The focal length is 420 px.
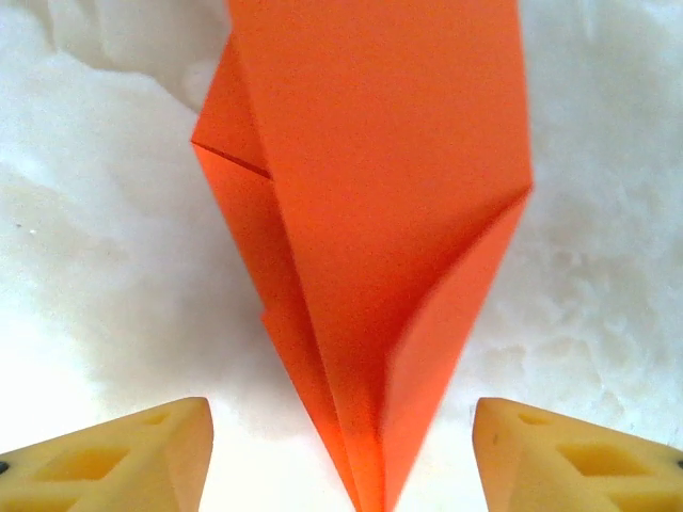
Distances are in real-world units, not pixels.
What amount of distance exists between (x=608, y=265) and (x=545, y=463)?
0.131 meters

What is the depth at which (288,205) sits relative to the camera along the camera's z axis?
0.329ft

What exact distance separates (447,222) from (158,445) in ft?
0.297

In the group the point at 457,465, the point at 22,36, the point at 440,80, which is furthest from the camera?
the point at 457,465

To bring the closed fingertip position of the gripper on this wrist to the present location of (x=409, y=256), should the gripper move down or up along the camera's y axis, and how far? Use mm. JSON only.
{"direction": "up", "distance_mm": 36}

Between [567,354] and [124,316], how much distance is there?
0.159 m

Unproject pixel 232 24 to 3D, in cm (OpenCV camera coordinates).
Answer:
(-2.7, -5.9, 10.4)

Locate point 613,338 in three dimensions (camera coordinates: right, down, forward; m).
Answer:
(0.114, 0.033, 0.175)

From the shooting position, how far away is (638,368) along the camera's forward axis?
18.4 cm

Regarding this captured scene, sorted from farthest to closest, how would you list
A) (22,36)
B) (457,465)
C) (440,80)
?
1. (457,465)
2. (440,80)
3. (22,36)

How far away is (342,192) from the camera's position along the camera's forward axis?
10.6cm

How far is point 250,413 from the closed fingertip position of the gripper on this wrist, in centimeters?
4.1

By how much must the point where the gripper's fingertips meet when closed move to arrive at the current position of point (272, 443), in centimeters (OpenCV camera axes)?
(-2.1, 2.0, 3.3)

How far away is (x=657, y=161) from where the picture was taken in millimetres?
169

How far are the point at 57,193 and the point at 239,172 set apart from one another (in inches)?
1.67

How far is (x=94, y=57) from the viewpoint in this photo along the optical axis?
96mm

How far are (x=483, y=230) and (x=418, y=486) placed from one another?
0.094 metres

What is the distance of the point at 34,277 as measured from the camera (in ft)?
0.322

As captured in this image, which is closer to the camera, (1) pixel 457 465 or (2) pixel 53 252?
(2) pixel 53 252

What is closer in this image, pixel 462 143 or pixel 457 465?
pixel 462 143

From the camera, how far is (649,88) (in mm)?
161

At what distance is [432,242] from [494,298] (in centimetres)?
4.5

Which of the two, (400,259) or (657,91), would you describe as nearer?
(400,259)

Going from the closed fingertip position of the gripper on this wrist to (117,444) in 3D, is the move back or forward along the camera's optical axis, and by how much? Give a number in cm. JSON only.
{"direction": "back", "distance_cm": 2.3}

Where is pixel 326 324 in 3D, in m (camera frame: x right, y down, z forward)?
(-0.004, 0.016, 0.105)

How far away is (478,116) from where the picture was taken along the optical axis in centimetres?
12.7

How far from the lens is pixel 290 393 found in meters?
0.126
